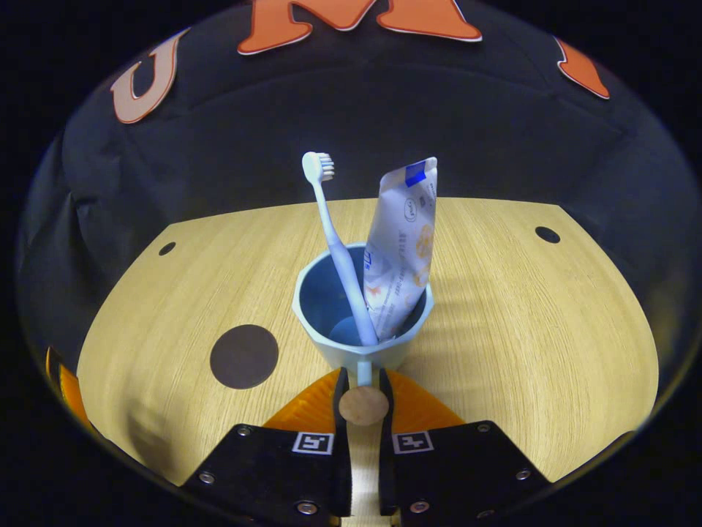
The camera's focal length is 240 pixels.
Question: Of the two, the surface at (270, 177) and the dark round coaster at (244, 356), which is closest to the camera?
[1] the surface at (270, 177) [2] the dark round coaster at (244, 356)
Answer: 2

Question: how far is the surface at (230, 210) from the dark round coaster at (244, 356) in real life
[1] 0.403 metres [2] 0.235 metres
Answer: 1

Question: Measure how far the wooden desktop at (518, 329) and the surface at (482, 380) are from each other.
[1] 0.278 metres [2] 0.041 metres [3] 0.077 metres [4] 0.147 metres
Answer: 3

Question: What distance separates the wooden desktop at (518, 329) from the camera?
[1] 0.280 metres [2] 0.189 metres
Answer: 2

